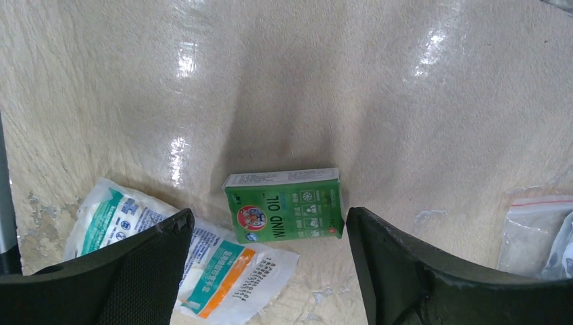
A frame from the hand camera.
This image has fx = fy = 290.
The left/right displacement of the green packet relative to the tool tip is 0.5 cm right.
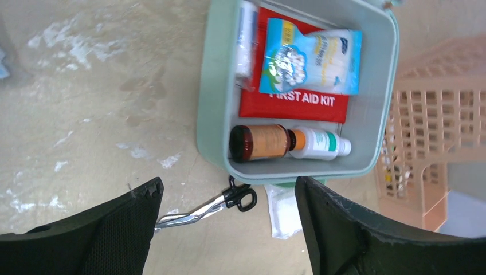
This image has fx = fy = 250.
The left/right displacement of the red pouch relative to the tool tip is 8.8 cm right.
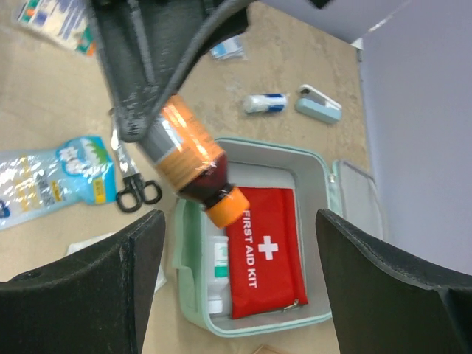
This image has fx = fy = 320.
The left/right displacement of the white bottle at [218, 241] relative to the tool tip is 3.1 cm left.
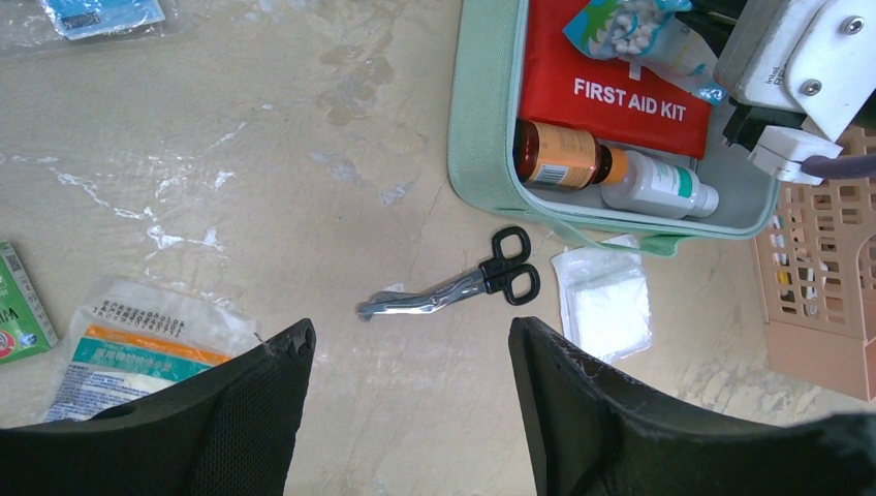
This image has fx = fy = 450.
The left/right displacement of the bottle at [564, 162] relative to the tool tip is 8.9 cm right.
